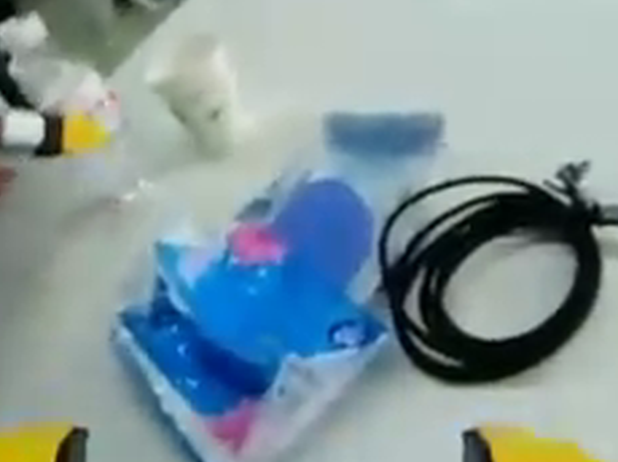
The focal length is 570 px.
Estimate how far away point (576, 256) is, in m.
0.238
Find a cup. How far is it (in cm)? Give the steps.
Location: (194, 84)
Opposite edges: (177, 120), (232, 77)
Size in the image = √((232 - 177)² + (120 - 77)²) = 70 px
True size ≈ 5.6 cm
Distance from the camera = focal length · true size / size in the image = 570 · 5.6 / 70 = 45.6 cm
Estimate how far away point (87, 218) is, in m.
0.499
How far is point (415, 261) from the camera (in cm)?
28.0
